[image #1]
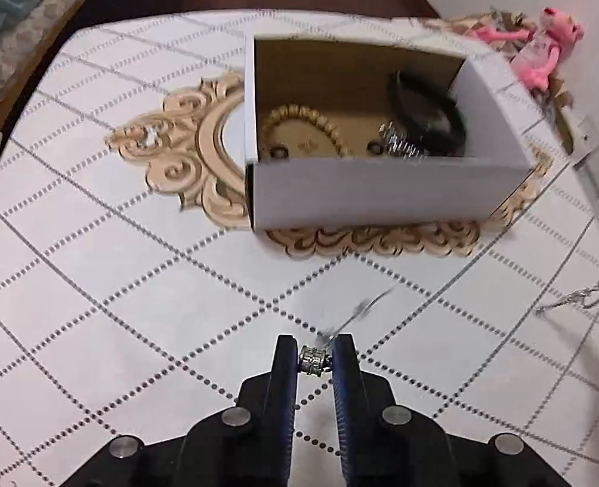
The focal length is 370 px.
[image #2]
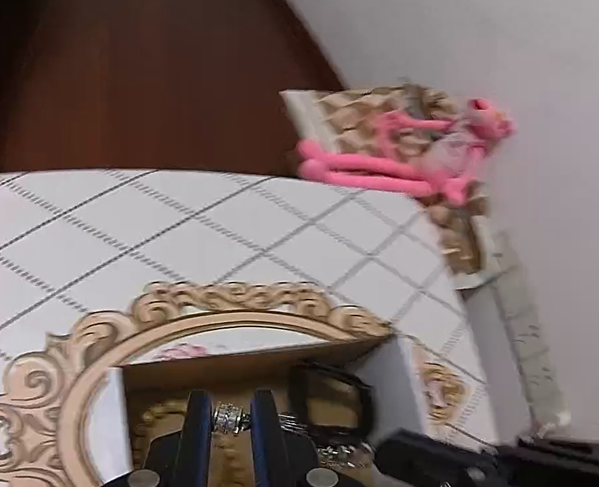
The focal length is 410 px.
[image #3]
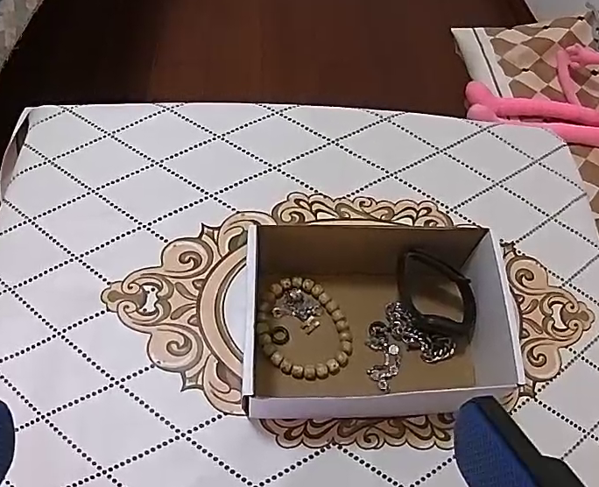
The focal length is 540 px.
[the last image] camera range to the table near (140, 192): 45 cm
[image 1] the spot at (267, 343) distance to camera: 20 cm
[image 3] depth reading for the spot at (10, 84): 110 cm
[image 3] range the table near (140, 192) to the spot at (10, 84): 90 cm
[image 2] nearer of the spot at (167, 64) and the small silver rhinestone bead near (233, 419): The small silver rhinestone bead near (233, 419)
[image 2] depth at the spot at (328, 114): 84 cm
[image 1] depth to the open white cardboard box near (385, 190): 20 cm
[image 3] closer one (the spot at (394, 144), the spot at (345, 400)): The spot at (345, 400)
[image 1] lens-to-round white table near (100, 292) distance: 20 cm
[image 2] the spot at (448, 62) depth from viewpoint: 87 cm
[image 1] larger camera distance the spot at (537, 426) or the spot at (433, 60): The spot at (433, 60)
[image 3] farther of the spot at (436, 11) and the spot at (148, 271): The spot at (436, 11)
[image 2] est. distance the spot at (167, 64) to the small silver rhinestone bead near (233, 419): 123 cm
